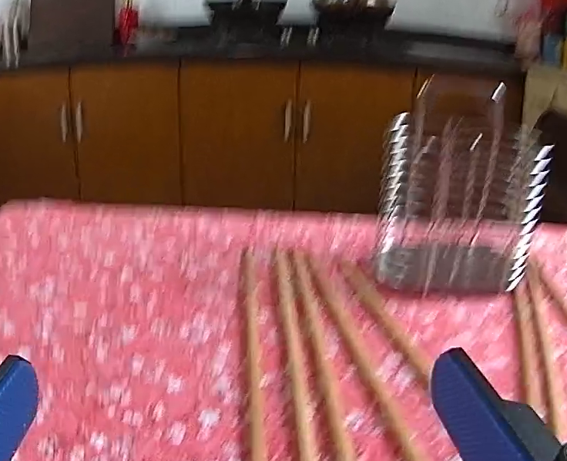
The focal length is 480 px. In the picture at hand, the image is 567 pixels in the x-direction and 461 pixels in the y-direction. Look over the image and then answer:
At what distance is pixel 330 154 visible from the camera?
1.53 metres

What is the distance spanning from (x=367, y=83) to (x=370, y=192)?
0.37 metres

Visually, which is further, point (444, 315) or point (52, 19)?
point (52, 19)

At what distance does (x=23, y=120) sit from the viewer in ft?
4.79

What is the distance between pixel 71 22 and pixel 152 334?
1.92 meters

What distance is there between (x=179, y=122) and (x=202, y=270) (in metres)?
1.16

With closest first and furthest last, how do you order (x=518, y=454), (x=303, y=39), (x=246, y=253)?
(x=518, y=454) < (x=246, y=253) < (x=303, y=39)

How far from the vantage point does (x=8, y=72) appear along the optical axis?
138.5 cm

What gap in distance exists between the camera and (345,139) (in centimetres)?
151.4

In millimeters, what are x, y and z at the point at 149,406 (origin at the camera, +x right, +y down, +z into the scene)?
(-77, 105, 260)

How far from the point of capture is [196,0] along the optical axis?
5.985ft

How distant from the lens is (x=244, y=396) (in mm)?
275

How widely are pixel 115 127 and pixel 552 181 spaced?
143.1cm

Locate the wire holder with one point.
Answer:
[461,213]

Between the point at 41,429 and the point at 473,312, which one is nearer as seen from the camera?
the point at 41,429

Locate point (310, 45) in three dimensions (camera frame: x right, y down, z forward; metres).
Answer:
(0.099, -0.609, 1.488)

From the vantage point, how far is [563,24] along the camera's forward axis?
1.72m

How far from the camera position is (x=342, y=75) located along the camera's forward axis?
142.7 cm
